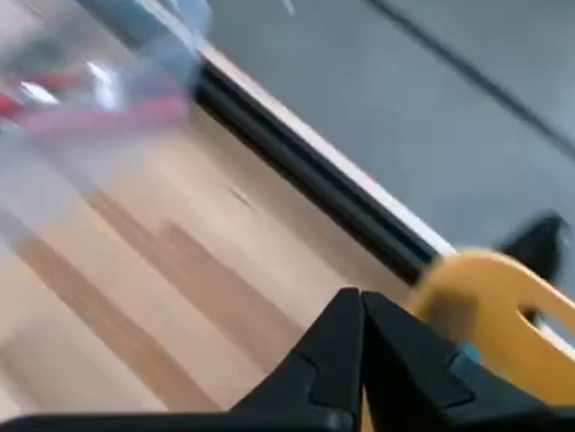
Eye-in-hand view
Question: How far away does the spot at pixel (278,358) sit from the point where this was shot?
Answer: 26.2 centimetres

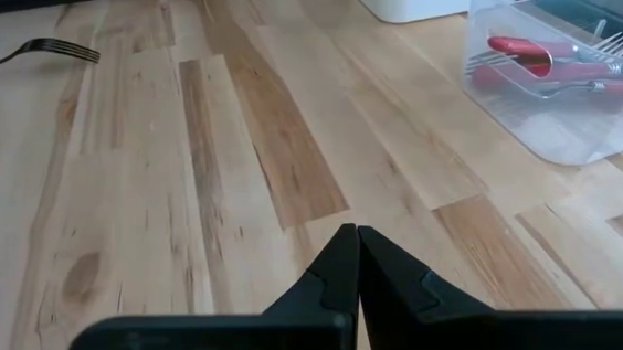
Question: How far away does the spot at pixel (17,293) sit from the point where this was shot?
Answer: 19.6 centimetres

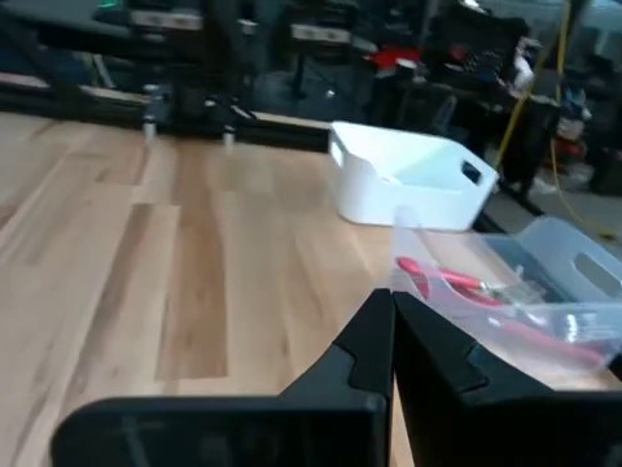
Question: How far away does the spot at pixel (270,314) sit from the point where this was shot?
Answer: 33.5 centimetres

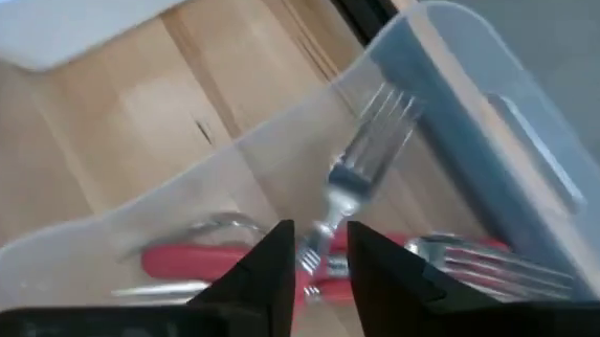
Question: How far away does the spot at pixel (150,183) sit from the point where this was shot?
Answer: 18.9 centimetres

